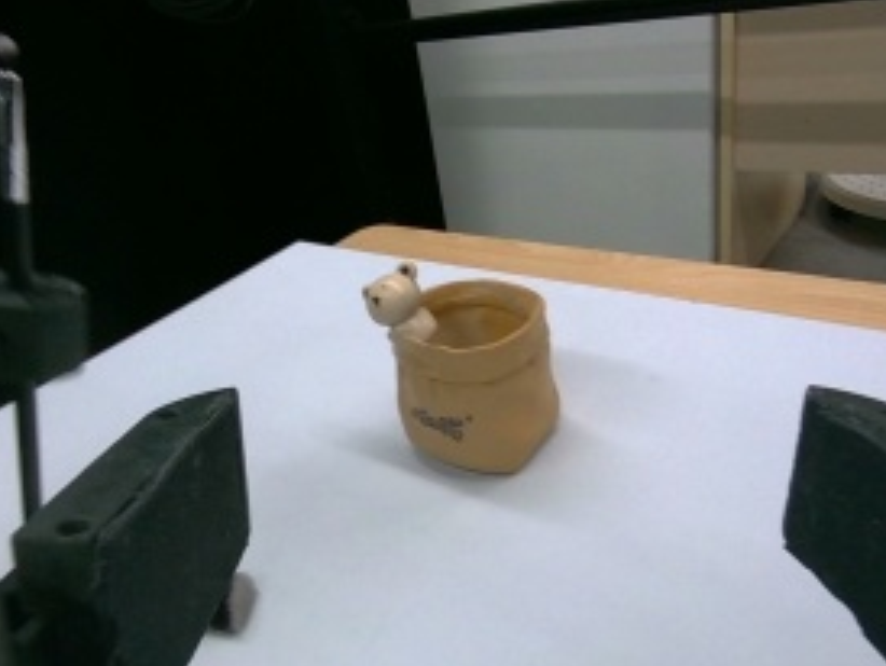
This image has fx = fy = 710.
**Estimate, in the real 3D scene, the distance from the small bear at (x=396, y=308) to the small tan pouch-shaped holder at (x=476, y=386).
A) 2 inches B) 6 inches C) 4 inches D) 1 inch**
A

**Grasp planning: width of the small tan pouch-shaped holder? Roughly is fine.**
3 inches.

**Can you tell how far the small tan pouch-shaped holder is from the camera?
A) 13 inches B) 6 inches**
A

